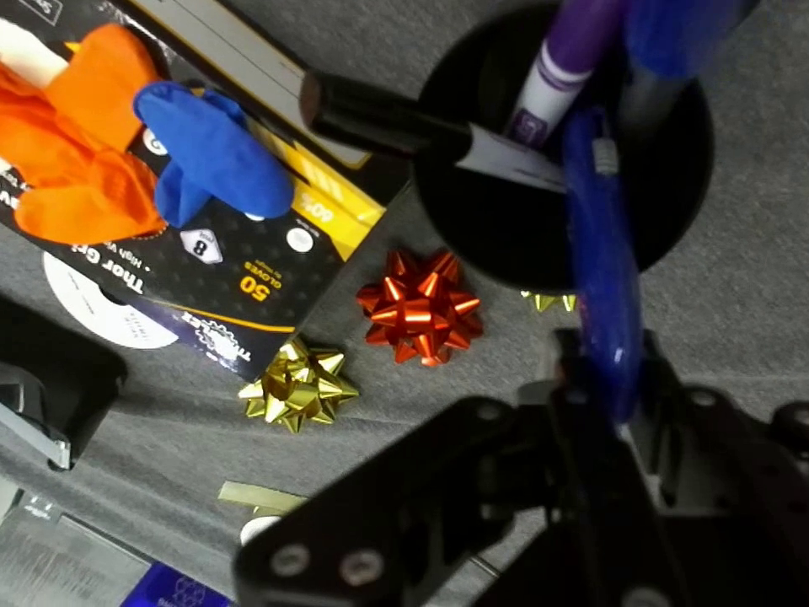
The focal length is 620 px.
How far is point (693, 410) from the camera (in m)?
0.124
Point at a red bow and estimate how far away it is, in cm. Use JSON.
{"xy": [420, 310], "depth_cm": 30.5}
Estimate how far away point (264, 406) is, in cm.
36.6
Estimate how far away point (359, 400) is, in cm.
37.8
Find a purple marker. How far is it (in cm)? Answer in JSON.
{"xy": [540, 112], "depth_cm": 17.1}
